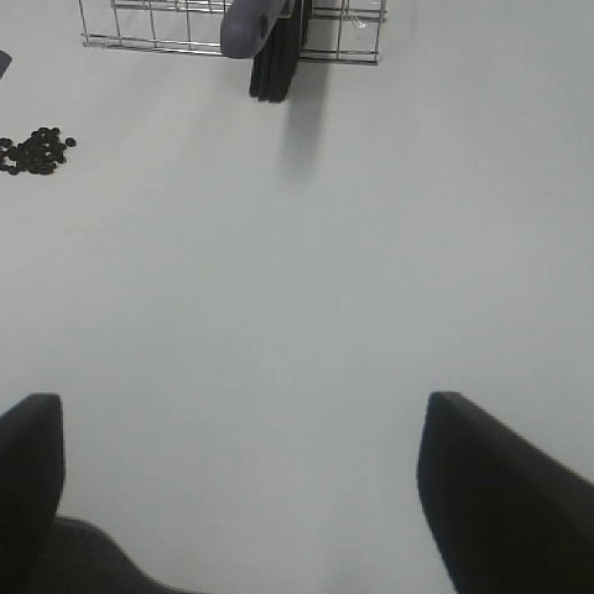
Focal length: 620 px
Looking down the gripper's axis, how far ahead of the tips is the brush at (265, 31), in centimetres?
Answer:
About 34 cm along the axis.
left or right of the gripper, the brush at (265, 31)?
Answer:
Right.
